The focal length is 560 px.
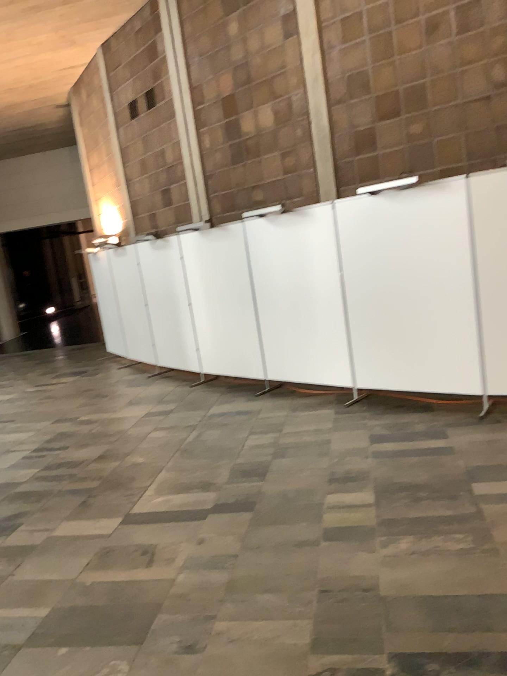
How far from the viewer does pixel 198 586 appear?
2.88 meters

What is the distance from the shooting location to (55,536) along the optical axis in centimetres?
367

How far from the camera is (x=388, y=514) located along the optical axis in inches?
129

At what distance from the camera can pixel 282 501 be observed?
144 inches

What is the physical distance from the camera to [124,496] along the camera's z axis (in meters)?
4.13

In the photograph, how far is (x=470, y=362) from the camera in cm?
476

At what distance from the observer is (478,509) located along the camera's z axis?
10.5ft

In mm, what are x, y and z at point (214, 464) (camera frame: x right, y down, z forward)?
(-307, 1073, 4488)

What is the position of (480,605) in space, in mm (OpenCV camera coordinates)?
(986, 1183, 2422)

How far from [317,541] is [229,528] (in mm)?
582

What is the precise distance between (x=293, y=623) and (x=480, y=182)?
3.52 meters

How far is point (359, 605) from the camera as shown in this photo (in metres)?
2.55

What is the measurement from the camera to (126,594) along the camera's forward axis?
114 inches

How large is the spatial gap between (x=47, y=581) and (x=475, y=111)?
4.64m

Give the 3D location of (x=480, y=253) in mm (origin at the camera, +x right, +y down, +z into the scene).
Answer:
(1832, -618, 4500)

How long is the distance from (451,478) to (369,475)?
53cm
